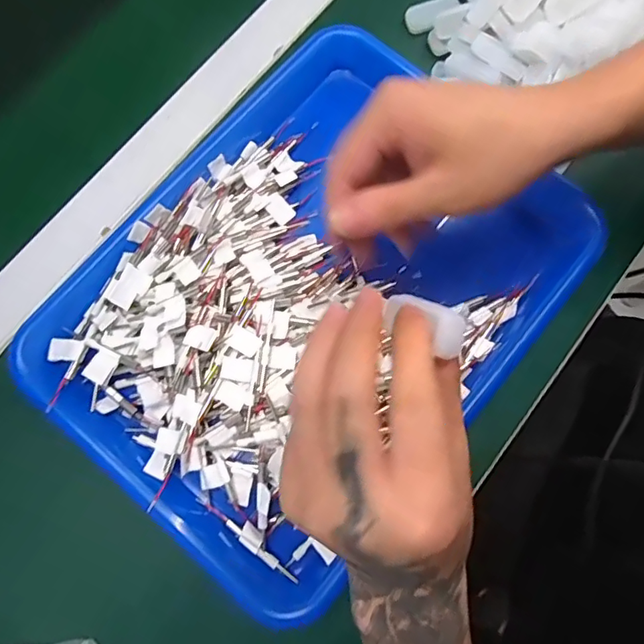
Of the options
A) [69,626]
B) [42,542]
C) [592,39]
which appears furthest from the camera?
[42,542]

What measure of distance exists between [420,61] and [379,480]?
344mm

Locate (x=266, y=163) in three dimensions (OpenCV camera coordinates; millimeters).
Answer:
(-40, -113, 358)

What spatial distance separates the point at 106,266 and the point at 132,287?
23 millimetres

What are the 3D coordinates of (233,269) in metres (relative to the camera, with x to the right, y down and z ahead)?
(-0.059, -0.036, 0.340)

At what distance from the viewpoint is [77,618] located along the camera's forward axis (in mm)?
402

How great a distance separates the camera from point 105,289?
33.4cm

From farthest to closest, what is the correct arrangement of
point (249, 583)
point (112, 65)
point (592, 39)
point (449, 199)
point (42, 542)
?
point (112, 65)
point (42, 542)
point (592, 39)
point (249, 583)
point (449, 199)

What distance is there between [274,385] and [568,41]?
301 millimetres

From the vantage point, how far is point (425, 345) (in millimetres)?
195

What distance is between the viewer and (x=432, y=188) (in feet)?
0.78

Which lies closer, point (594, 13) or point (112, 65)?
point (594, 13)

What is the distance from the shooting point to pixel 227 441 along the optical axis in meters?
0.32

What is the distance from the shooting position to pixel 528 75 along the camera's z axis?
351mm

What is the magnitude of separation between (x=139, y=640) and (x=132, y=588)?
1.76 inches

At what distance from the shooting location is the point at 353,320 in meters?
0.20

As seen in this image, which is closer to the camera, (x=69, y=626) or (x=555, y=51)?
(x=555, y=51)

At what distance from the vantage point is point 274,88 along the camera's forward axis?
0.36 meters

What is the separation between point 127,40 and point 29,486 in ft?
1.51

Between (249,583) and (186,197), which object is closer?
(249,583)

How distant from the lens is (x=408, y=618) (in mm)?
232

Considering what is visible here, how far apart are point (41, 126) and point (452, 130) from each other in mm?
514

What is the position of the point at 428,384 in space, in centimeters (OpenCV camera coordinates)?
(3.9, 2.2, 18.9)
